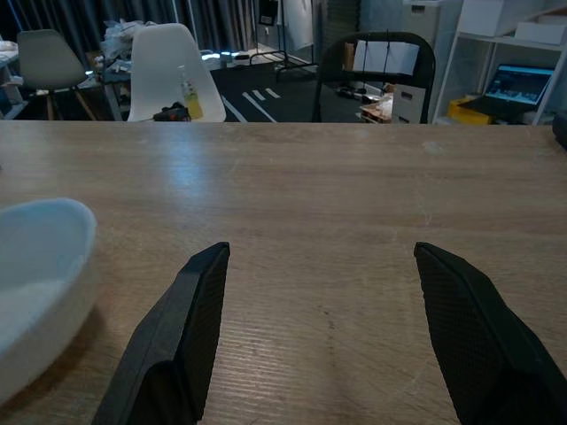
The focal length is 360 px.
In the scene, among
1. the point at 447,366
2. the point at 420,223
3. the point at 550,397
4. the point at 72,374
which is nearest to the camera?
the point at 550,397

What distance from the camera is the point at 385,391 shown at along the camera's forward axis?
19.4 centimetres

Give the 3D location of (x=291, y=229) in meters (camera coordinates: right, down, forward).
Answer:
(0.006, 0.022, 0.330)

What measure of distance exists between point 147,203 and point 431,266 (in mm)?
346

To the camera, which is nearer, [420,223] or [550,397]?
[550,397]

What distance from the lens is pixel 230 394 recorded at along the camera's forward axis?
196mm

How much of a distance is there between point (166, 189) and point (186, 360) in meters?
0.37

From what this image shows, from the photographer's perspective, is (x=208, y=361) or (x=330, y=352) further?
(x=330, y=352)

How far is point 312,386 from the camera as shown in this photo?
0.20 metres

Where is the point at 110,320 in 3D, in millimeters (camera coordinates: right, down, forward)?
(-118, 78, 243)

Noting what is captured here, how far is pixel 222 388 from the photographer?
20.0 cm

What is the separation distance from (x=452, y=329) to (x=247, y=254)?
0.753ft

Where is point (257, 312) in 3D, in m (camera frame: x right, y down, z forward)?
(-0.018, 0.072, 0.246)

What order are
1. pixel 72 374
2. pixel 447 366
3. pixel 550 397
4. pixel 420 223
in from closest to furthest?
pixel 550 397
pixel 447 366
pixel 72 374
pixel 420 223

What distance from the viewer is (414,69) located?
3.395ft

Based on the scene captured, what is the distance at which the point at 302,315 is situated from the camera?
24.2 cm

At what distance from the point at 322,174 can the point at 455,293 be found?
0.35 meters

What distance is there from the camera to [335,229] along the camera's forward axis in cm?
32.6

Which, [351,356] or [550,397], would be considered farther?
[351,356]

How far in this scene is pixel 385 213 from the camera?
1.135ft

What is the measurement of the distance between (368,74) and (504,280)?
0.93 meters

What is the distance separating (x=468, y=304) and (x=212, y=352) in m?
0.06

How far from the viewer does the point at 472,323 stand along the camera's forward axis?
7.5 centimetres
